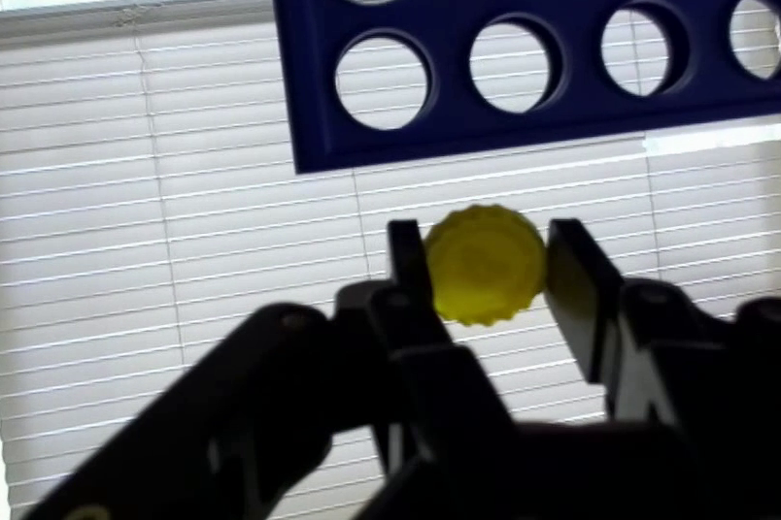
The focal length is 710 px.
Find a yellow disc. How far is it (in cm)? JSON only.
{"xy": [483, 244], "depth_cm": 16.7}
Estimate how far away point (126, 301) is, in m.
0.688
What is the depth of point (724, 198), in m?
0.779
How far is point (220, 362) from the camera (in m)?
0.107
